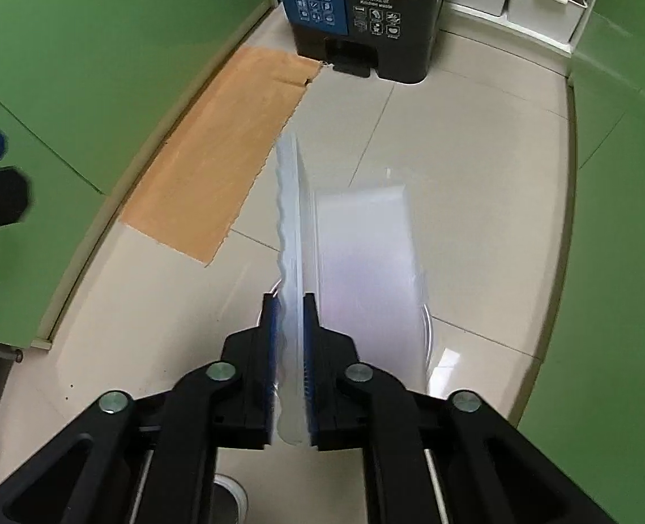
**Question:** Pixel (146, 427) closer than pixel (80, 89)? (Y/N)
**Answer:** Y

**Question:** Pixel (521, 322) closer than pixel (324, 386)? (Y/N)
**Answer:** N

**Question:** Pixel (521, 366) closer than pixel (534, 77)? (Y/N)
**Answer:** Y

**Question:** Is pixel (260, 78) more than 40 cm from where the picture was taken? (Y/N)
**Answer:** Y

